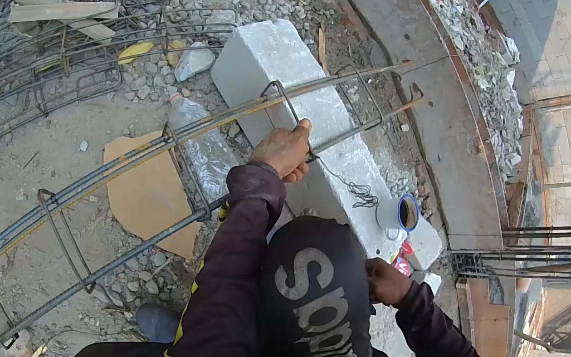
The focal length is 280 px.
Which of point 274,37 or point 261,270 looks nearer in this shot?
point 261,270

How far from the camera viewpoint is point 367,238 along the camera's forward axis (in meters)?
0.566

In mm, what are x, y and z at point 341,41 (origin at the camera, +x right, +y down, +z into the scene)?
(195, -487, 885)

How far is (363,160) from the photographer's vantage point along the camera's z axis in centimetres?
59.0

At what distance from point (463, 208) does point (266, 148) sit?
0.915m

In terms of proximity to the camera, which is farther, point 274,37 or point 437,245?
point 437,245

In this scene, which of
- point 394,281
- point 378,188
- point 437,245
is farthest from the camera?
point 437,245

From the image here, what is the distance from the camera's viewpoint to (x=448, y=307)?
0.978 metres

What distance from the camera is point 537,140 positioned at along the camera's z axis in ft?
10.045

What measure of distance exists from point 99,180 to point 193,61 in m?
0.382

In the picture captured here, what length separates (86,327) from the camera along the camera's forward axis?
42.0cm

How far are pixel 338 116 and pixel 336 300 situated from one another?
16.66 inches

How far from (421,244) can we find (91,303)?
99.3 centimetres

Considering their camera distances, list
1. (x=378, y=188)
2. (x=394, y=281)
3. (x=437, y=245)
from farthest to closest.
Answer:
1. (x=437, y=245)
2. (x=378, y=188)
3. (x=394, y=281)

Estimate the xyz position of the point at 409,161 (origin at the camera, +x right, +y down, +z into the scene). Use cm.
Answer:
(45.2, -7.0, 95.1)

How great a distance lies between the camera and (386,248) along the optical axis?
1.930 ft

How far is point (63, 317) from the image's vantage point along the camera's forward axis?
1.297 feet

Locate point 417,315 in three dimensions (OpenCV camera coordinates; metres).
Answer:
(0.210, 0.208, 0.363)

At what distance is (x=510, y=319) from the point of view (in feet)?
2.878

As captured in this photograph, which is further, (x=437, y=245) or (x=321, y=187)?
(x=437, y=245)

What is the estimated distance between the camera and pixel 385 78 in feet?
3.039

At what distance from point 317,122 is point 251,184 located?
289mm

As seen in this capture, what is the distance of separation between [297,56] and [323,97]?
10.6 centimetres
